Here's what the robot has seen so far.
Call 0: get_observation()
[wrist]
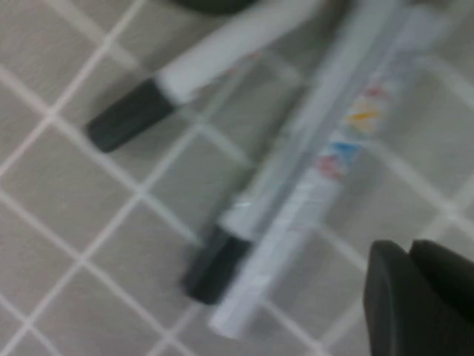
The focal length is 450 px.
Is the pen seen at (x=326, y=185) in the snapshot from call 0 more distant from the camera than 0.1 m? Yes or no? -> yes
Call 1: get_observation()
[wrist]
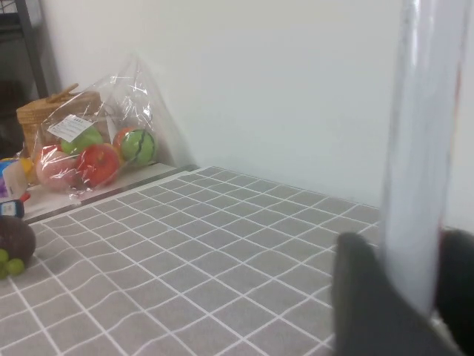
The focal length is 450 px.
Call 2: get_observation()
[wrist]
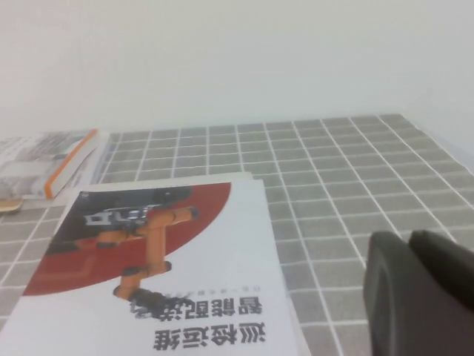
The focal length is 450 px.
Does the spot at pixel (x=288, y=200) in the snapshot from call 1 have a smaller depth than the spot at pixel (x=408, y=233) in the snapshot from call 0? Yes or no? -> no
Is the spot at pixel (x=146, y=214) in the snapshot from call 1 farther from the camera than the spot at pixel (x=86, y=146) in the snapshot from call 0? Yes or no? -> yes
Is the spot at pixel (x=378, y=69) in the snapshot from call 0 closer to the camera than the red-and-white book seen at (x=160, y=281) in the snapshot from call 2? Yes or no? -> yes
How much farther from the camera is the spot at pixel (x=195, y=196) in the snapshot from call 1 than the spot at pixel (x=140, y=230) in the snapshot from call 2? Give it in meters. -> 0.310 m
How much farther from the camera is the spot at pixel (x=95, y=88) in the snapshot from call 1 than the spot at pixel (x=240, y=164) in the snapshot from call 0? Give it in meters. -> 0.898 m
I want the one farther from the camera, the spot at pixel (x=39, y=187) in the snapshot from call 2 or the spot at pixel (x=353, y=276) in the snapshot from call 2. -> the spot at pixel (x=39, y=187) in the snapshot from call 2
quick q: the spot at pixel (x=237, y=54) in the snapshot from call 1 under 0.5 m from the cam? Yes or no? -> no
